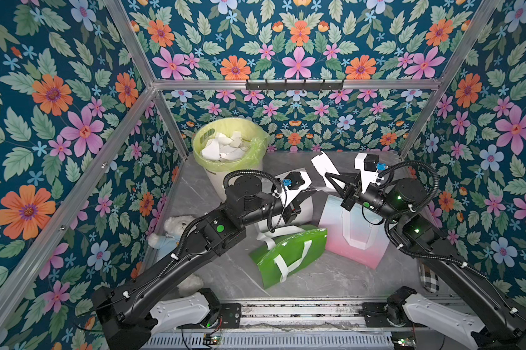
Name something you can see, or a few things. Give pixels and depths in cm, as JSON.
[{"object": "green white tote bag", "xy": [286, 251], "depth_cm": 68.7}, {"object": "white perforated cable tray", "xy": [358, 340], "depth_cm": 71.3}, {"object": "black hook rack", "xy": [266, 86], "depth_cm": 92.8}, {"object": "aluminium front base rail", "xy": [265, 318], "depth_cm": 76.5}, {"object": "torn paper pieces in bin", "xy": [233, 147], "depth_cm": 90.7}]
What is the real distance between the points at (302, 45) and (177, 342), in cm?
108.6
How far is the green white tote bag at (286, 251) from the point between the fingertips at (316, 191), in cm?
22.8
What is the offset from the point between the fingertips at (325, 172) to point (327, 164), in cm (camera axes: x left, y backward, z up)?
-0.1, 1.8, 2.1
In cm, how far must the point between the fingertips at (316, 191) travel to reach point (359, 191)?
10.5
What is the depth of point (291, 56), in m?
0.878
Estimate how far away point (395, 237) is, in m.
0.515
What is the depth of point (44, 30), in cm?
54.9
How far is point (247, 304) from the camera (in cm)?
78.5
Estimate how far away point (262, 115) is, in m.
1.093
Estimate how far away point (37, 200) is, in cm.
53.1
